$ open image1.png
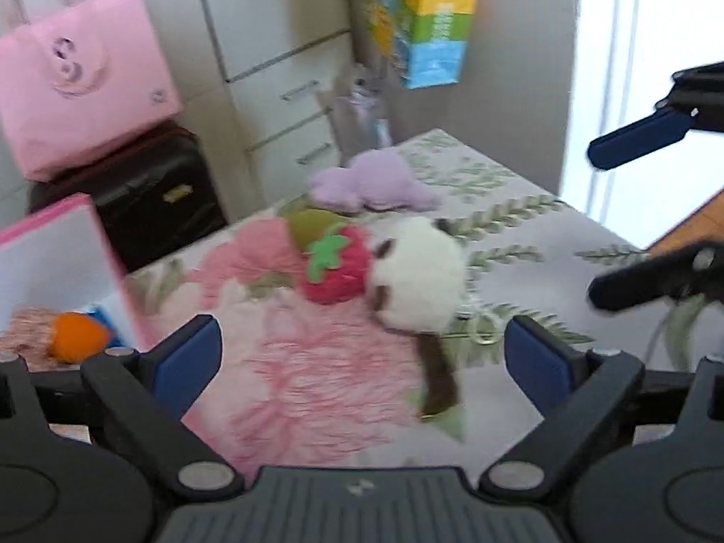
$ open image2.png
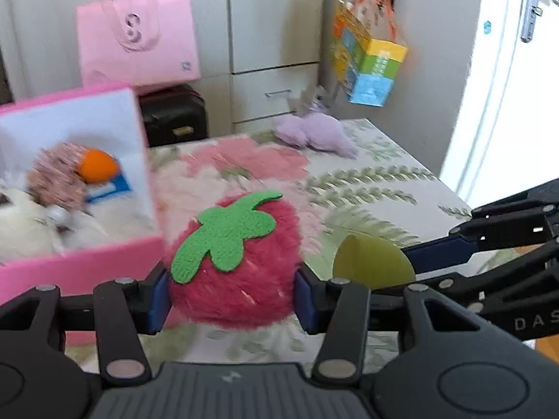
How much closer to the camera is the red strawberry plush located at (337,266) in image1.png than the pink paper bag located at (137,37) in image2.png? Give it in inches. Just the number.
18.6

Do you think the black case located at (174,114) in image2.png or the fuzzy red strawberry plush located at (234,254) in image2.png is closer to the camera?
fuzzy red strawberry plush

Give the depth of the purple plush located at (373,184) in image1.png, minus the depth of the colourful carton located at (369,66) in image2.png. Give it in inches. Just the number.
-12.7

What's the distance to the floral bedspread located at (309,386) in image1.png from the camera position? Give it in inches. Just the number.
14.3

